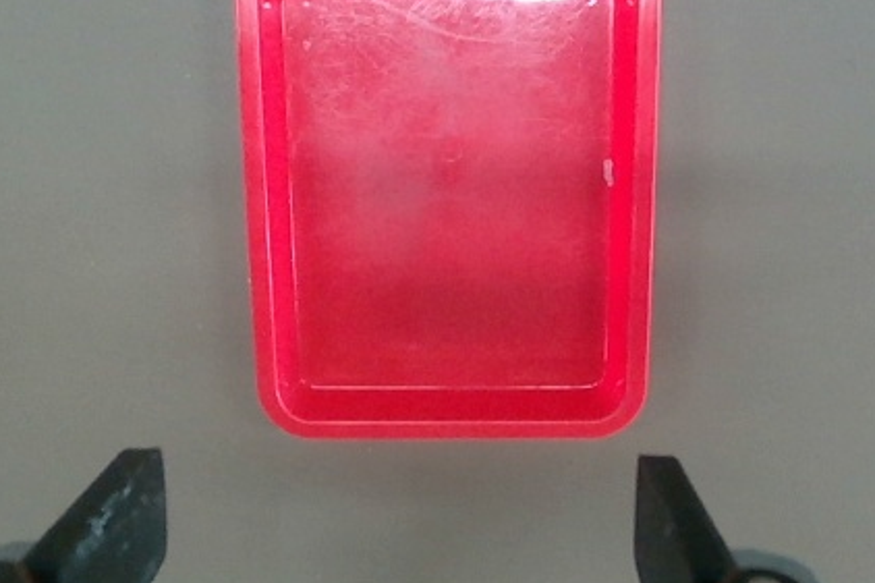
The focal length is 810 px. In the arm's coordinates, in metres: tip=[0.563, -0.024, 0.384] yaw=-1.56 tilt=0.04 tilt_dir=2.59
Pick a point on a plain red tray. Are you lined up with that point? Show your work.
Plain red tray: at (446, 179)
Where the gripper would land: (452, 180)
Offset right in the picture ≈ -0.004 m
Offset up in the picture ≈ 0.001 m
Picture right, in the arm's axes = (cos(yaw), sin(yaw)) = (cos(-1.56), sin(-1.56)) = (0.011, -1.000)
Picture up, in the arm's axes = (-sin(yaw), cos(yaw)) = (1.000, 0.011)
Move = offset right * picture right + offset up * picture up = -0.004 * (0.011, -1.000) + 0.001 * (1.000, 0.011) = (0.001, 0.004) m
Target = tip + move = (0.563, -0.024) + (0.001, 0.004) = (0.564, -0.020) m
Length of the move = sqrt(0.001^2 + 0.004^2) = 0.004 m
Lined up (within 0.02 m)? 0.004 < 0.02, so yes
